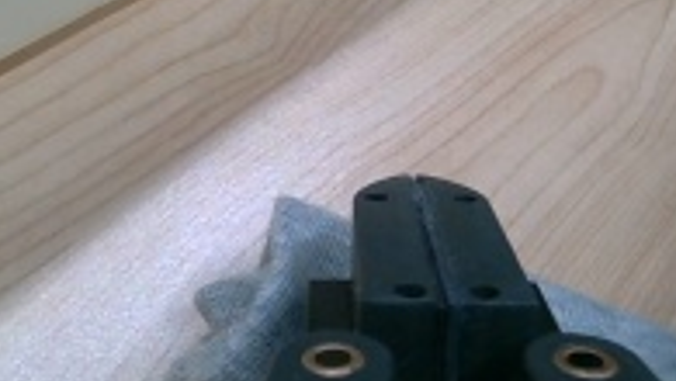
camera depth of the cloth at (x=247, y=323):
9.8cm.
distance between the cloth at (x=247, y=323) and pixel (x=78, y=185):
5.5cm.
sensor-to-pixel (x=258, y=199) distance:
14.2cm.
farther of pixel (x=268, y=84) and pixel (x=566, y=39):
Pixel (x=566, y=39).
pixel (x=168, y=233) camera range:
13.4cm.
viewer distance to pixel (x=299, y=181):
14.7cm.
